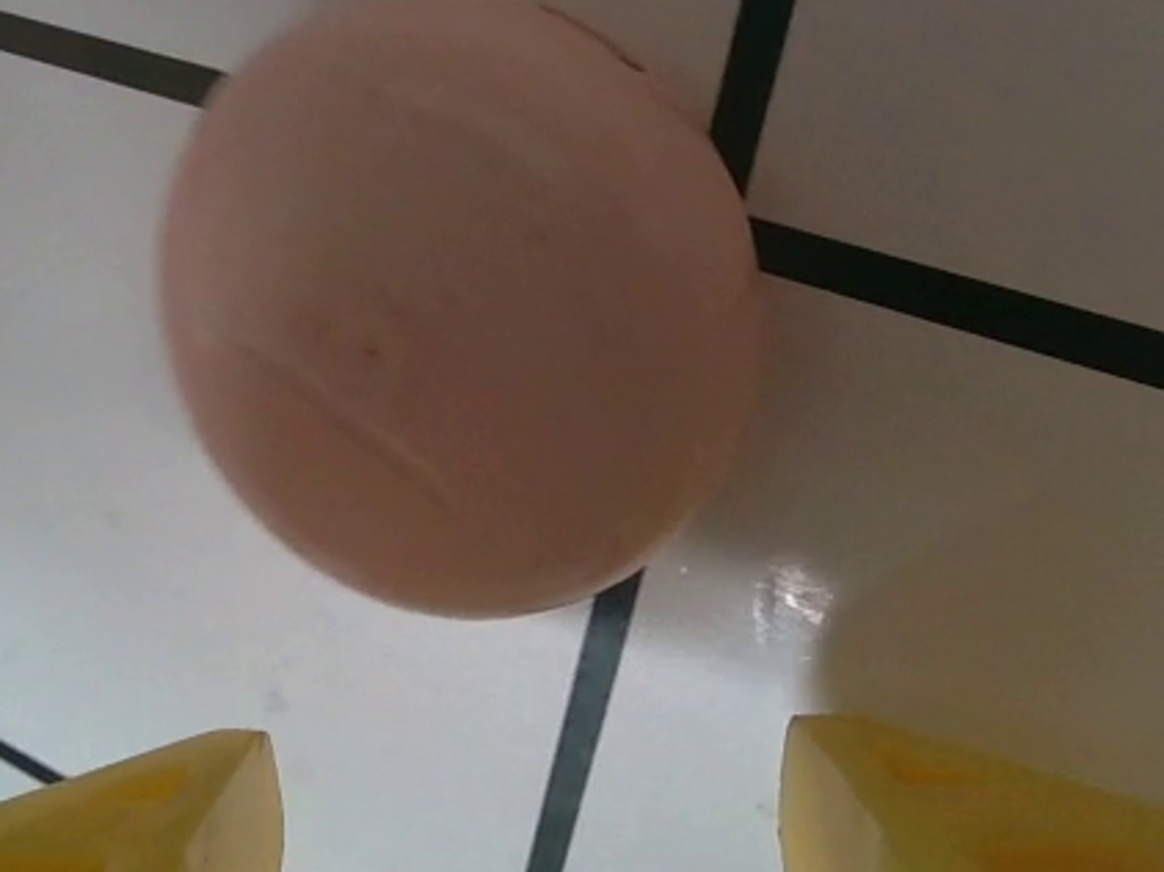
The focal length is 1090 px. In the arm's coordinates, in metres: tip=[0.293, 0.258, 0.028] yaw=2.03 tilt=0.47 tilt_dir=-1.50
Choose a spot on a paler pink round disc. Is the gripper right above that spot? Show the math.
Paler pink round disc: pixel (462, 285)
Going straight down, the gripper lands at: (590, 688)
Error right in the picture ≈ -0.002 m
Error up in the picture ≈ 0.044 m
Picture right, in the arm's axes = (cos(yaw), sin(yaw)) = (cos(2.03), sin(2.03)) = (-0.443, 0.896)
Picture up, in the arm's axes = (-sin(yaw), cos(yaw)) = (-0.896, -0.443)
Move = error right · picture right + error up · picture up = -0.002 · (-0.443, 0.896) + 0.044 · (-0.896, -0.443) = (-0.039, -0.021) m
New position = tip + move = (0.293, 0.258) + (-0.039, -0.021) = (0.254, 0.237) m
Distance to move = √((-0.039)² + (-0.021)²) = 0.044 m
Lined up (within 0.02 m)? 0.044 ≥ 0.02, so no
